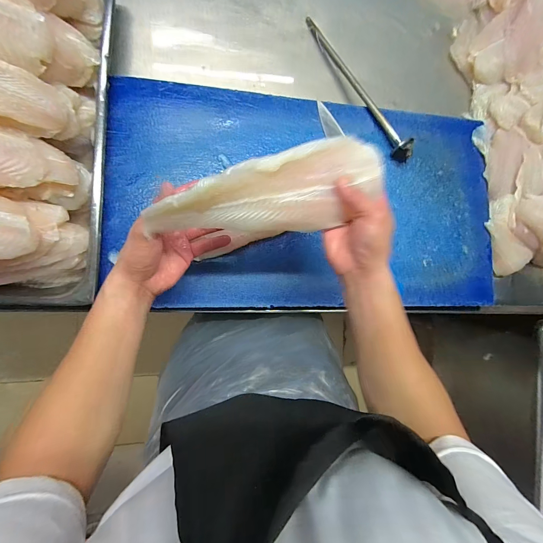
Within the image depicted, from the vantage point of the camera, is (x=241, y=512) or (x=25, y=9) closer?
(x=241, y=512)

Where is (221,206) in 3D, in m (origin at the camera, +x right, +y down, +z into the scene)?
(-0.056, -0.072, 0.319)

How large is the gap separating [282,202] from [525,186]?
530mm

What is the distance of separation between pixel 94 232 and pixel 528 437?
99.8 cm

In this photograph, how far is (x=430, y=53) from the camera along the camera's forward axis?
1.909 ft

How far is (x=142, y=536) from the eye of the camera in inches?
6.55

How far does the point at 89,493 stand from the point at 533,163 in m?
0.854

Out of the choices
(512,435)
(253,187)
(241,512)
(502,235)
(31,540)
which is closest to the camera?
(241,512)

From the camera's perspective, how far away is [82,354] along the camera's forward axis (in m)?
0.308

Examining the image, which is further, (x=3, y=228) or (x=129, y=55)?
(x=129, y=55)

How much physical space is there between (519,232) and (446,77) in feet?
1.142

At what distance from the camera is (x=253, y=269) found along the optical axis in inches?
19.10

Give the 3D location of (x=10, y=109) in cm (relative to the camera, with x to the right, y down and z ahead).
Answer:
(-31.1, -19.3, 34.3)

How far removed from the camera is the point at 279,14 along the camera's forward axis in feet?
1.749

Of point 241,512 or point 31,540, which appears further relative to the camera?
point 31,540

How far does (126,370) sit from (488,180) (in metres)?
0.706

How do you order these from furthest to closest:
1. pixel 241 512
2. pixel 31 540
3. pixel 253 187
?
pixel 253 187
pixel 31 540
pixel 241 512

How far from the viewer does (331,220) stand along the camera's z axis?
0.356 m

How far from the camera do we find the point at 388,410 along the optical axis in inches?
13.10

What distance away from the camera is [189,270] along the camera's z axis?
1.527ft

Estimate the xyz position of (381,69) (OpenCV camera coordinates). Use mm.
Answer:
(224, -411, 586)

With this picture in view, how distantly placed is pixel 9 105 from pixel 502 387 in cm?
109.3

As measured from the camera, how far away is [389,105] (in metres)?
0.589
